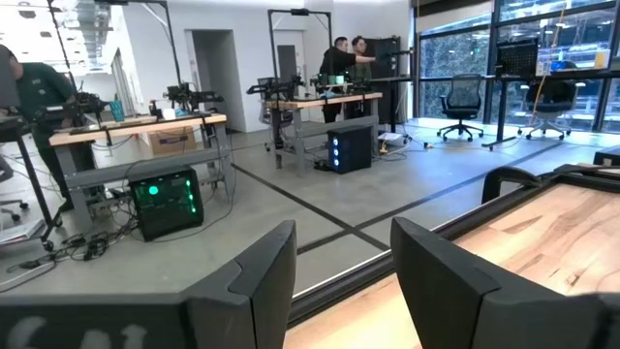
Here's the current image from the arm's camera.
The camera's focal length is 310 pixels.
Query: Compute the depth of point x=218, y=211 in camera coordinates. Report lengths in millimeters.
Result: 2859
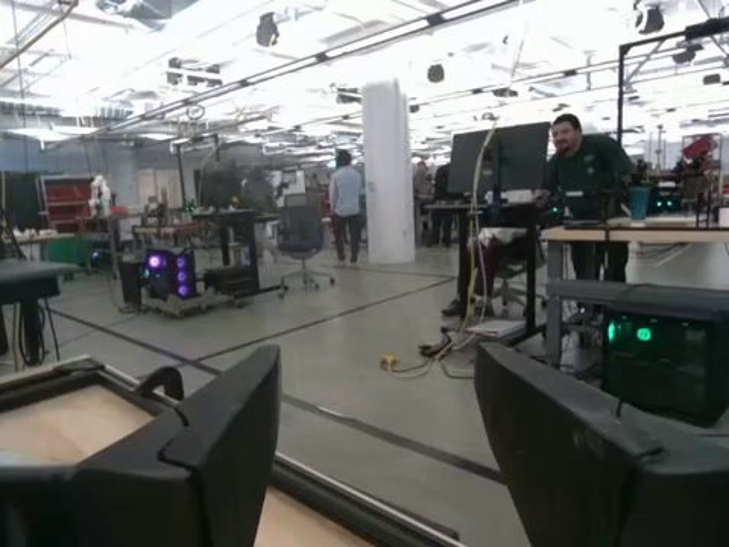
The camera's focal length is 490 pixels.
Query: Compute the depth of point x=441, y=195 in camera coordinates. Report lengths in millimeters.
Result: 3406
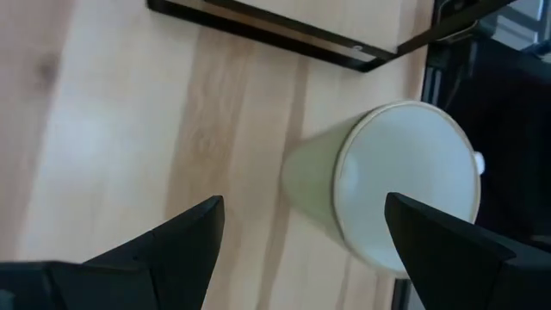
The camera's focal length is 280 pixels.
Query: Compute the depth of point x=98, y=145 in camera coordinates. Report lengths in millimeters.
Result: 209
